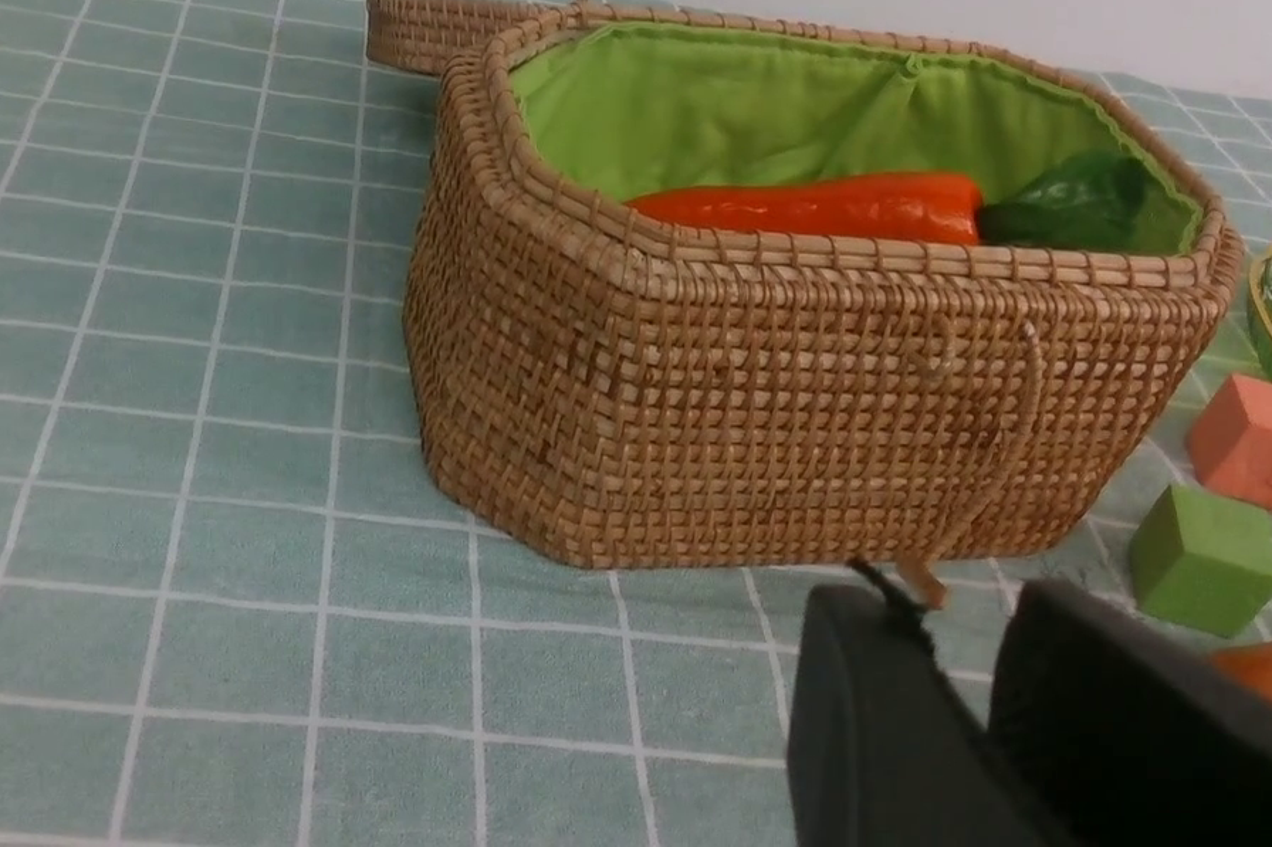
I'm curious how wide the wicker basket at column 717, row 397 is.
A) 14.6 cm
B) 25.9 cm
B

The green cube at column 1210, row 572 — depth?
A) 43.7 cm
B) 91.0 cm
A

